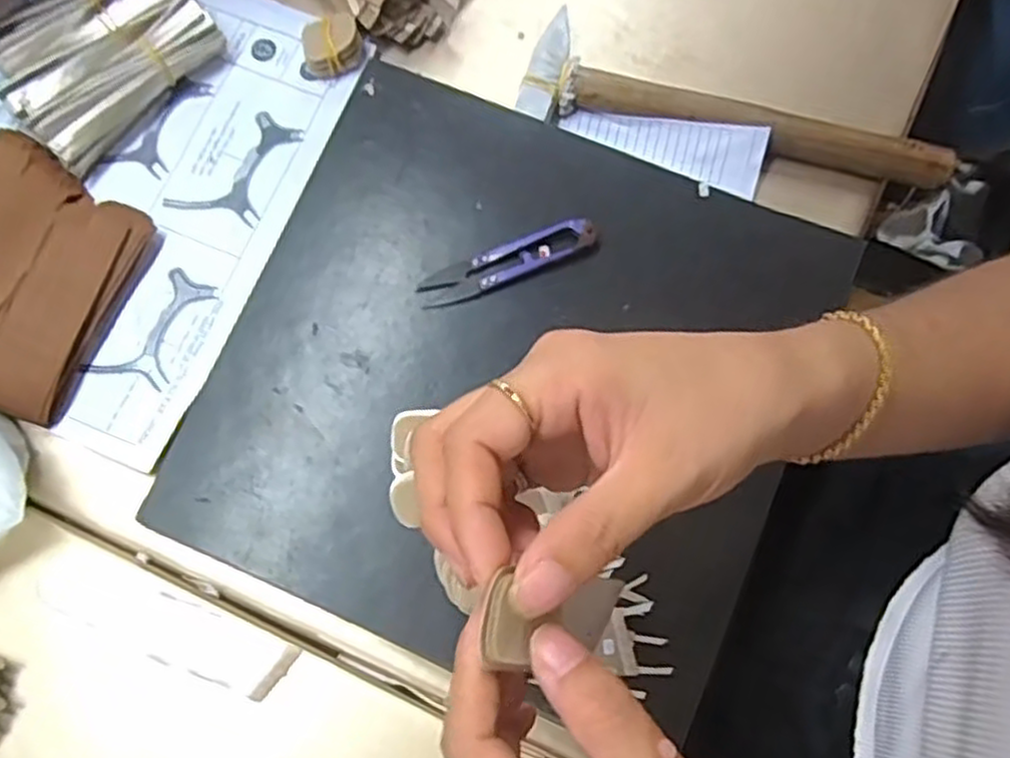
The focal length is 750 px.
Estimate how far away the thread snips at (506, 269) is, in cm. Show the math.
Edges: (421, 298), (594, 229)
Physical size across the line of sight ≈ 10.3 cm
Size in the image = √((594 - 421)² + (298 - 229)²) = 186 px
Distance from the camera = focal length · physical size / size in the image = 750 · 10.3 / 186 = 41.5 cm
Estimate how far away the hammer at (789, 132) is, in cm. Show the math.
Edges: (537, 41), (937, 187)
Physical size across the line of sight ≈ 25.5 cm
Size in the image = √((937 - 537)² + (187 - 41)²) = 426 px
Distance from the camera = focal length · physical size / size in the image = 750 · 25.5 / 426 = 44.9 cm
